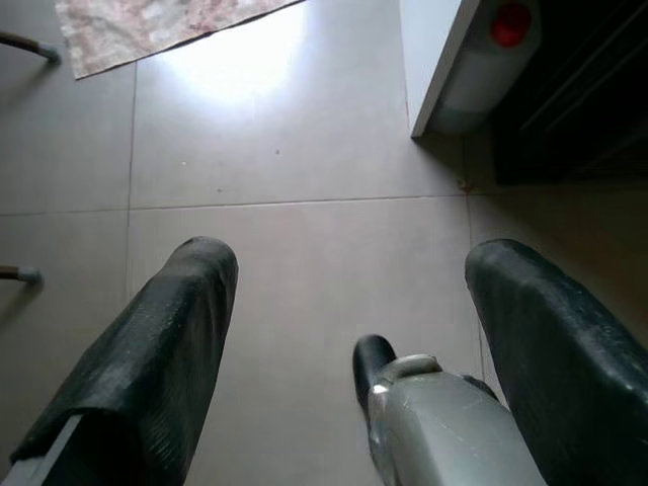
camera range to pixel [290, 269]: 698 mm
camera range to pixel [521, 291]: 76 mm
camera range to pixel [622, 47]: 392 mm
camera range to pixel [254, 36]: 766 mm
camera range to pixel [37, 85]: 784 mm
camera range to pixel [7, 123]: 783 mm
